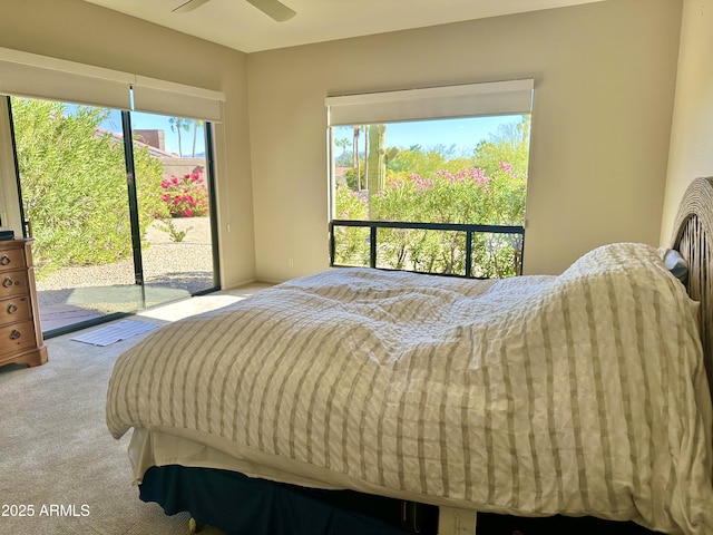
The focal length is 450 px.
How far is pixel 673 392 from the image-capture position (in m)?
1.07

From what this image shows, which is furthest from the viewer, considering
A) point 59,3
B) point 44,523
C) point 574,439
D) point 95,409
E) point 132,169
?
point 132,169

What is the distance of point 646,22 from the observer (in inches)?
140

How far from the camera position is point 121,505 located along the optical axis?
1.83 m

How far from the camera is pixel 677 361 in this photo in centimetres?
109

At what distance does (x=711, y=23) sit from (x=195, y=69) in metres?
4.30

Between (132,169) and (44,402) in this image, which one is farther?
(132,169)

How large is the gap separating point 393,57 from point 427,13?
60 cm

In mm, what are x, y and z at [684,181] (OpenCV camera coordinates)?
(2224, -585, 3025)

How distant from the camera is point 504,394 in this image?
1.18m

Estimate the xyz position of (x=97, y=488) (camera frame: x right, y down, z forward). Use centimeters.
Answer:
(-112, 96, 193)

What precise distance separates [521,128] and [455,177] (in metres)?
0.75

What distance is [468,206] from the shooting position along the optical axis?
4.44 meters

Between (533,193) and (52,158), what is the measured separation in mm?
4136

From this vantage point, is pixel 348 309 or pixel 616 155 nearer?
pixel 348 309

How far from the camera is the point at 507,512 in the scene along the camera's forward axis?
1127 mm

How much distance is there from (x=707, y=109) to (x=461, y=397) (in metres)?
2.51

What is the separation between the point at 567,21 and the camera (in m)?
3.77

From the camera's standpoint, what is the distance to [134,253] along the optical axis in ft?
14.1

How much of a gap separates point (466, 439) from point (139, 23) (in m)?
4.51

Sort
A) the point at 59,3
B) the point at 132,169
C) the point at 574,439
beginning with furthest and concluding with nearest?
1. the point at 132,169
2. the point at 59,3
3. the point at 574,439

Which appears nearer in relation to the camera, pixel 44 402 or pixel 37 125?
pixel 44 402

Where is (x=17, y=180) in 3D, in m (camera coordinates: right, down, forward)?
(-2.58, -0.66, 3.39)
